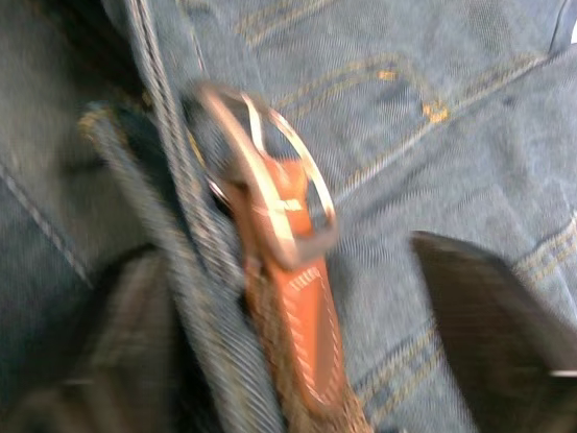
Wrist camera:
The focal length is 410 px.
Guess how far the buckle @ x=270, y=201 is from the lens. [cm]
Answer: 8 cm
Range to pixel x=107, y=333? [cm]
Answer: 6 cm
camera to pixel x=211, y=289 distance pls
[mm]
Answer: 82 mm
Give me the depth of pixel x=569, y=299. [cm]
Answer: 19 cm
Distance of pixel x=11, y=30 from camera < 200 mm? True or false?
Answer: True
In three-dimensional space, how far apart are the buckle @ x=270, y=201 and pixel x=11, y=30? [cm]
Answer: 8 cm
